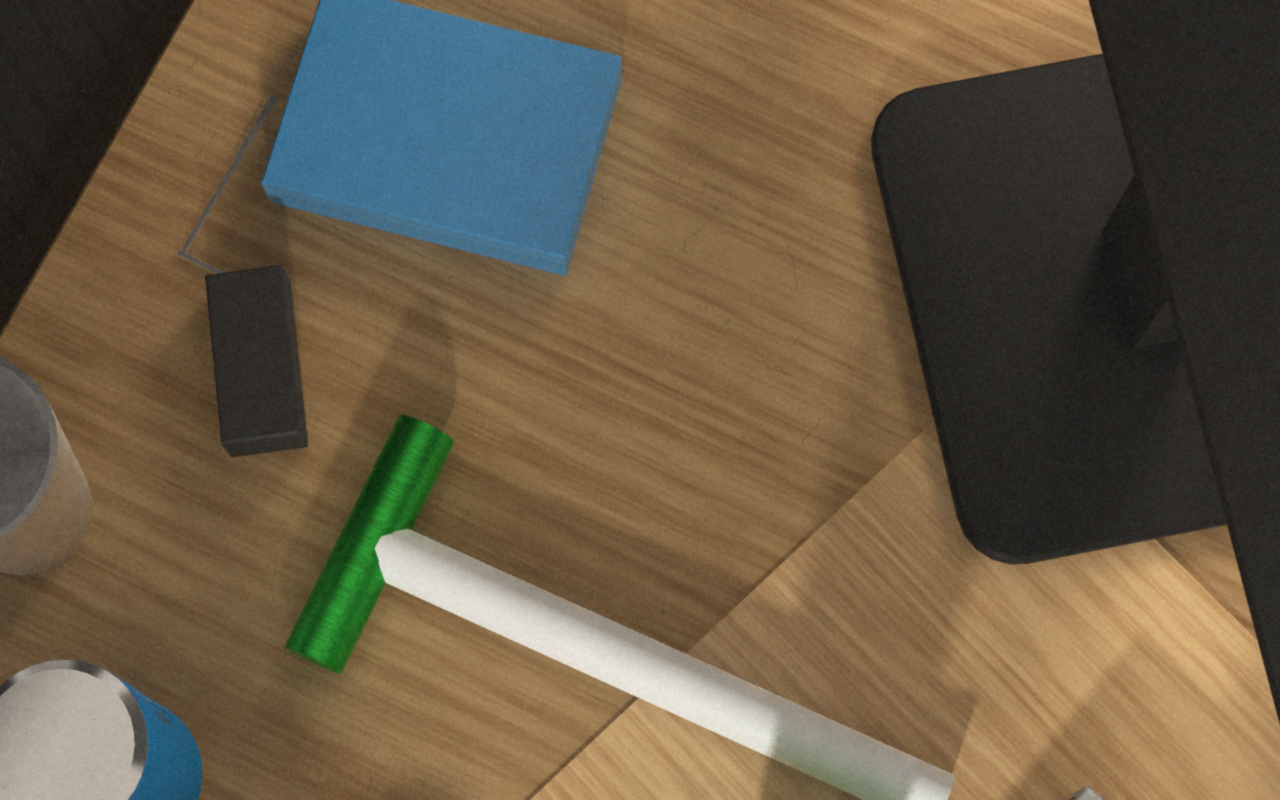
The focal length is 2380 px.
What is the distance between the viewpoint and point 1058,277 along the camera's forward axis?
3.428ft

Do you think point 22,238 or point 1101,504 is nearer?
point 1101,504

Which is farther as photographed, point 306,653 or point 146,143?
point 146,143

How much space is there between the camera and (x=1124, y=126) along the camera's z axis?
94.5 cm

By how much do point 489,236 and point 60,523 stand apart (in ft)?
0.718

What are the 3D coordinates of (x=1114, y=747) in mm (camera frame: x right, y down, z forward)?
(200, 147, 1003)

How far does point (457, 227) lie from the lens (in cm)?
103.5

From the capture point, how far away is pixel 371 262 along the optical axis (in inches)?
41.74

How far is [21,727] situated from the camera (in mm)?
887

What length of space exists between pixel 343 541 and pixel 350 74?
21.0 centimetres

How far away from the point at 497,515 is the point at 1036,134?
29.4 cm

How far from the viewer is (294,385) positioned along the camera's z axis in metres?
1.019

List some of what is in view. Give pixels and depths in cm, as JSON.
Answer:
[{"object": "hammer", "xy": [568, 632], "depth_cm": 99.1}, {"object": "block", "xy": [256, 361], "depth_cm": 102.1}]

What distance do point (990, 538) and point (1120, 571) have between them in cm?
5.9

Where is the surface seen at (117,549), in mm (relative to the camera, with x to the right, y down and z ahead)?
(-226, 65, 1028)

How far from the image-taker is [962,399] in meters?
1.031

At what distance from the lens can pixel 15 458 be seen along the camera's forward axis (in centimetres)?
103.4
